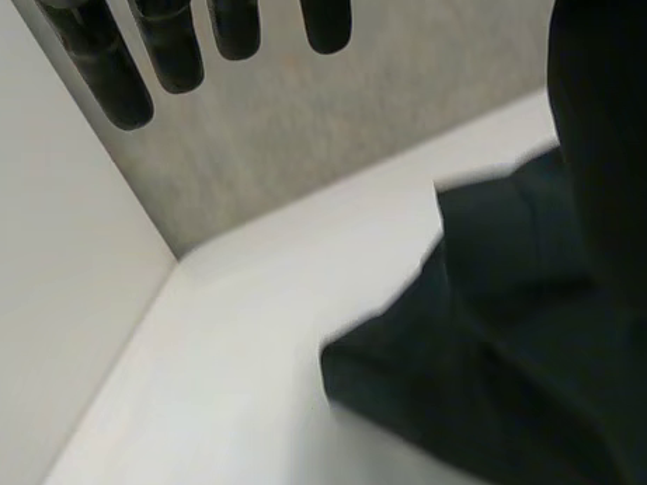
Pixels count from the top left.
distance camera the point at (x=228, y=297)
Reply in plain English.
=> Seen from the camera, the point at (x=228, y=297) lies at a depth of 55.4 centimetres.
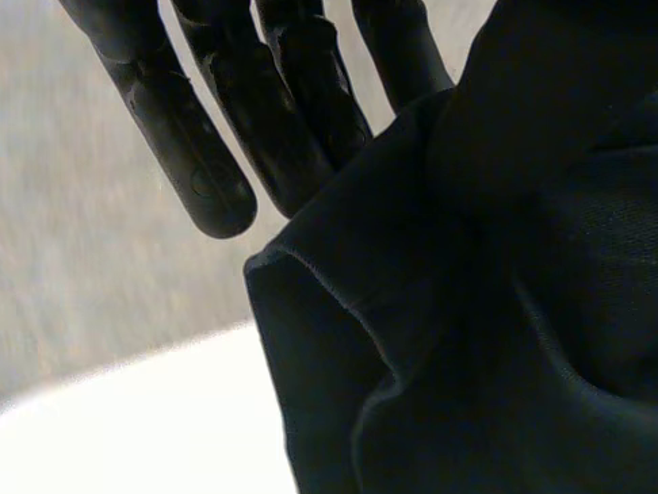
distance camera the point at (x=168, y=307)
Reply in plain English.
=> Seen from the camera, the point at (x=168, y=307) lies at a depth of 73.1 centimetres.
